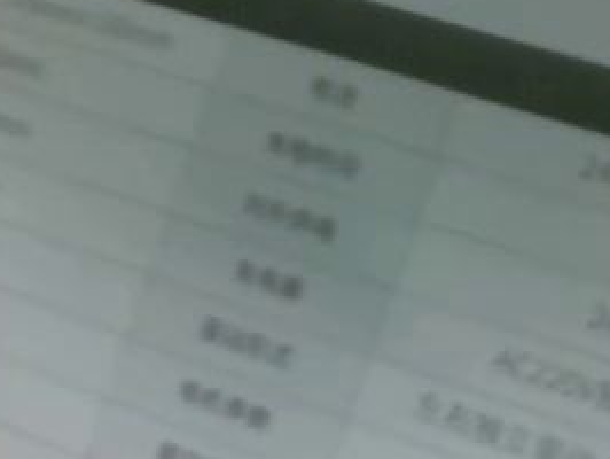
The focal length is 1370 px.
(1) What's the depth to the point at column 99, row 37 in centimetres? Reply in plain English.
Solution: Around 19.4 cm.
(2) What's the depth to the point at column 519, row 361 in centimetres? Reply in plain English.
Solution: Around 16.7 cm.
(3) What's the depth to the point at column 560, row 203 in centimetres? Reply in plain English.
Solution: Around 16.7 cm.
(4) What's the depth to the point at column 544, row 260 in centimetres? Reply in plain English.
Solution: Around 16.7 cm.
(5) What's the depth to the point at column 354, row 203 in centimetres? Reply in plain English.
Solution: Around 17.6 cm.
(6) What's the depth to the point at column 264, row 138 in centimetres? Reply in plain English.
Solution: Around 18.2 cm.
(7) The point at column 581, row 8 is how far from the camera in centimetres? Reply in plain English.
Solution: Around 17.0 cm.
